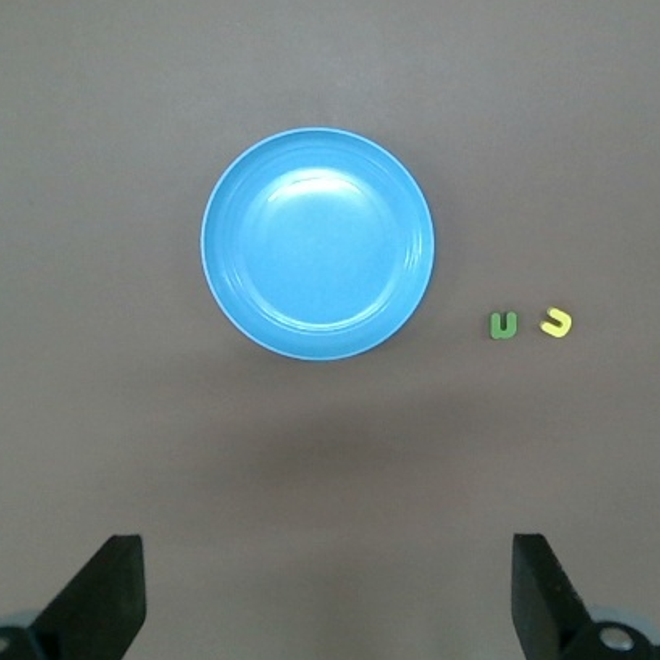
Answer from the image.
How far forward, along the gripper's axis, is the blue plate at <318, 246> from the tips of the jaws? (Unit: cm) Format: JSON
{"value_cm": 39.4}
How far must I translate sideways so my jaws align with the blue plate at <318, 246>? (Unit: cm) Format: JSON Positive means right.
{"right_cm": -3.5}
